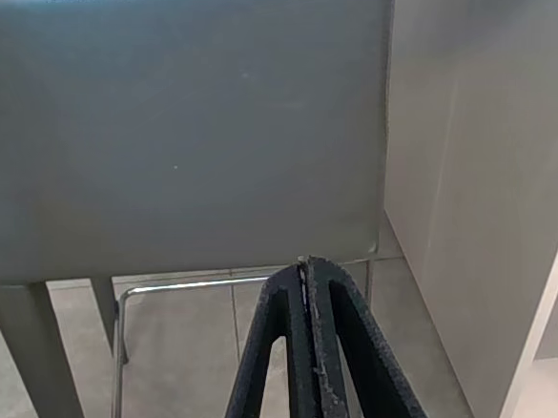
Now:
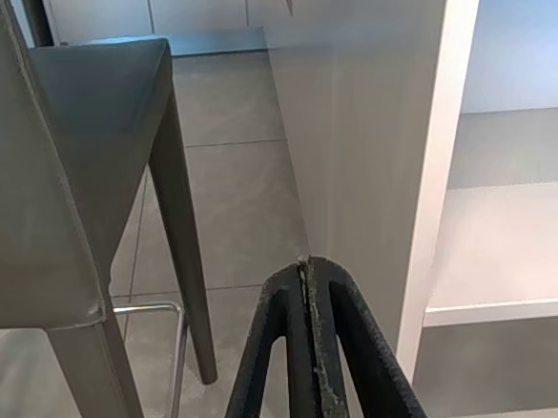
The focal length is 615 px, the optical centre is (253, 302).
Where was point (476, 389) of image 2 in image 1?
[557, 337]
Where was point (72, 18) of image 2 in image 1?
hidden
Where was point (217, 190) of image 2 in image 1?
hidden
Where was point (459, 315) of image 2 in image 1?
out of view
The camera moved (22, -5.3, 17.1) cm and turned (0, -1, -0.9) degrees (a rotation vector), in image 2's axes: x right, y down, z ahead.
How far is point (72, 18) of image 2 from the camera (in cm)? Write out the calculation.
Match in image 1: hidden, so can't triangulate
Depth ~ 199.6 cm
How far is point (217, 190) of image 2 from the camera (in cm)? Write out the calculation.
Match in image 1: hidden, so can't triangulate
Depth ~ 146.5 cm
